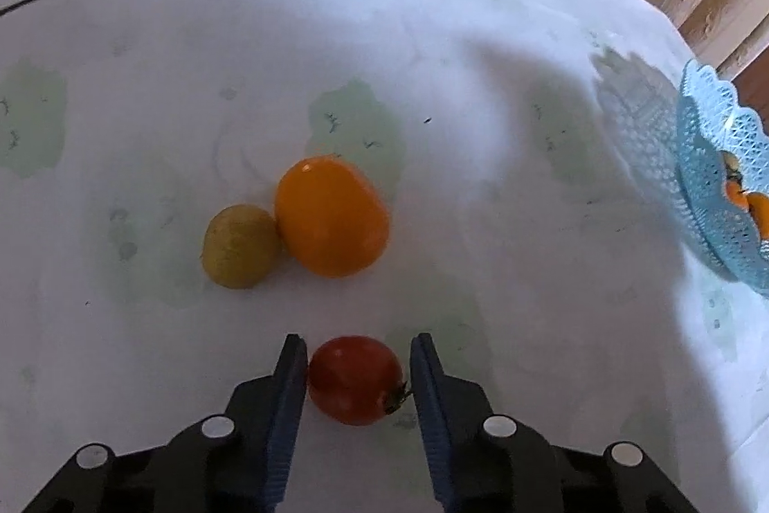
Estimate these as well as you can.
### Of the two ends of the x-interval covering the red tomato at pixel [356, 380] and the brownish-green kiwi, which, left or right, is set by the brownish-green kiwi?
left

### Cropping slivers off the image's lower edge, which object is lost sooner, the red tomato at pixel [356, 380] or the brownish-green kiwi?
the red tomato

### Where, left or right, would the brownish-green kiwi be in a left-right mirrored copy of the picture?
right

### Rotating the picture 90 degrees counterclockwise, which would sit farther left, the red tomato at pixel [356, 380] or the brownish-green kiwi?
the brownish-green kiwi

### Starting from the middle of the photo, should the arm slide right or left to touch the blue basket at pixel [709, 169]?
right

